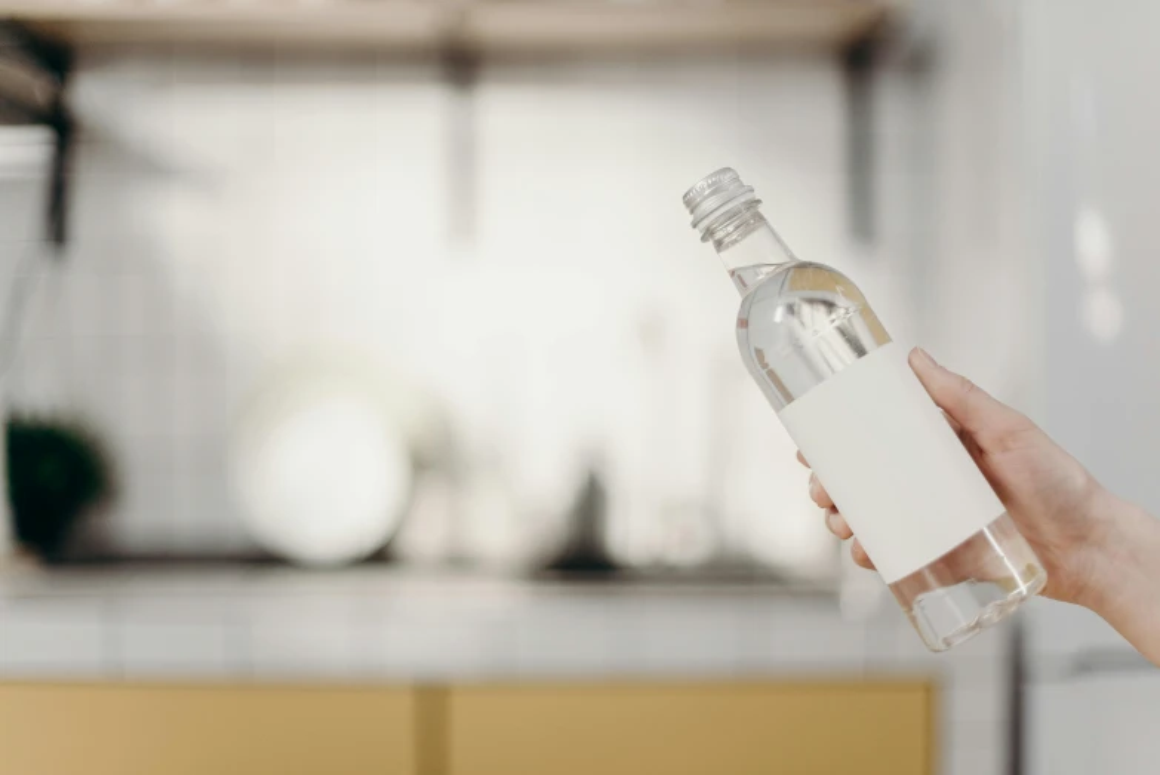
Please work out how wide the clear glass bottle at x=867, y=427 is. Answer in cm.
6 cm
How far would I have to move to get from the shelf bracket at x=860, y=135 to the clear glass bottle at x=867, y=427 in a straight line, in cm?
90 cm
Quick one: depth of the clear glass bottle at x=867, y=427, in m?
0.56 m
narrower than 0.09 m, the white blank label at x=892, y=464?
yes
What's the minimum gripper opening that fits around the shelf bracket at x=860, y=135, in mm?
28 mm
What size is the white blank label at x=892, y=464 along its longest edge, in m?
0.09 m
